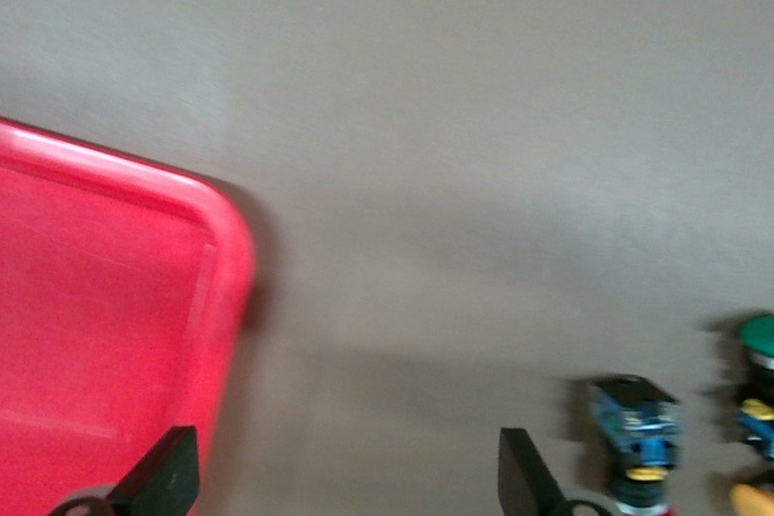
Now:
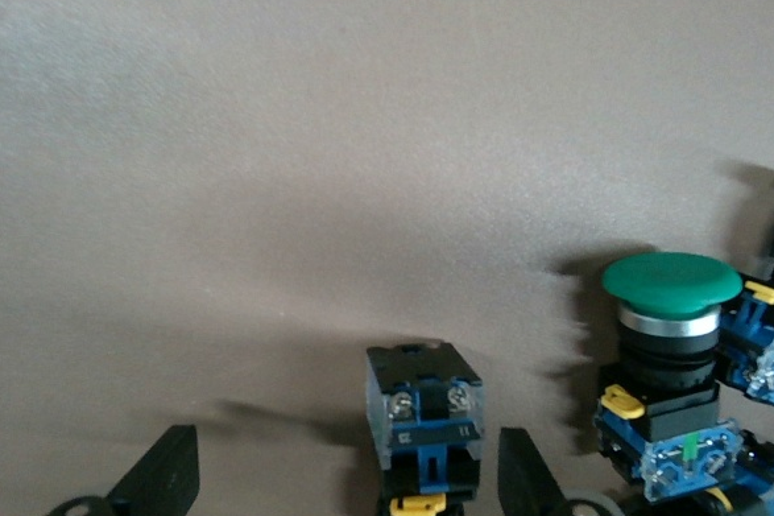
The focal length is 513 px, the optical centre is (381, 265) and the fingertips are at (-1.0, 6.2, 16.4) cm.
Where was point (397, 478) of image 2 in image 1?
[630, 457]
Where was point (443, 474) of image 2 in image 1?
[657, 454]
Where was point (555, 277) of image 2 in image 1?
[706, 333]
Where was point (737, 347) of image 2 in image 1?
out of view
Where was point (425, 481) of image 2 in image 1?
[647, 458]
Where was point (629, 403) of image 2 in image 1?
[763, 410]
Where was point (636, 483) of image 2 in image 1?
[767, 460]
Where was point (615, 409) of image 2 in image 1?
[752, 414]
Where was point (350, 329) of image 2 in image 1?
[581, 371]
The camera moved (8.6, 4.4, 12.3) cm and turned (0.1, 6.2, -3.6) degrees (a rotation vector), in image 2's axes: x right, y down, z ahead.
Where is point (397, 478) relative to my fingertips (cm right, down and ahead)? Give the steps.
Match in image 1: (630, 457)
Lens distortion: small
With the camera's turn undone = (630, 457) rotated by (-0.1, -6.2, 3.6) degrees = (553, 463)
Disparity in x = 553 - 397 = 156 px
Pixels from centre = 553 - 381 = 172 px
Depth = (focal length · move right - pixels from centre · move ahead) / disparity = (513 · 8.6 - 172 · 12.3) / 156 = (4411.8 - 2115.6) / 156 = 2296.2 / 156 = 14.7 cm
Right of the camera = (x - centre x) · depth / focal length = (397 - 381) · 14.7 / 513 = 0.5 cm
Down from the camera = (y - centre y) · depth / focal length = (478 - 265) · 14.7 / 513 = 6.1 cm
From the fingertips = (right, down, depth) - fingertips = (0.5, 6.1, 14.7) - (-1.0, 6.2, 16.4) = (1.5, -0.1, -1.7) cm
Between the fingers? yes
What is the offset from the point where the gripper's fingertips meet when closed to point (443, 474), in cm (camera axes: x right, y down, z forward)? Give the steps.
Match in image 1: (657, 454)
Lens distortion: small
With the camera's turn undone = (657, 454) rotated by (-0.1, -6.2, 3.6) degrees = (578, 460)
Disparity in x = 578 - 443 = 135 px
Pixels from centre = 578 - 381 = 197 px
Depth = (focal length · move right - pixels from centre · move ahead) / disparity = (513 · 8.6 - 197 · 12.3) / 135 = (4411.8 - 2423.1) / 135 = 1988.7 / 135 = 14.7 cm
Right of the camera = (x - centre x) · depth / focal length = (443 - 381) · 14.7 / 513 = 1.8 cm
Down from the camera = (y - centre y) · depth / focal length = (474 - 265) · 14.7 / 513 = 6.0 cm
From the fingertips = (right, down, depth) - fingertips = (1.8, 6.0, 14.7) - (-1.0, 6.2, 16.4) = (2.8, -0.2, -1.7) cm
Between the fingers? maybe
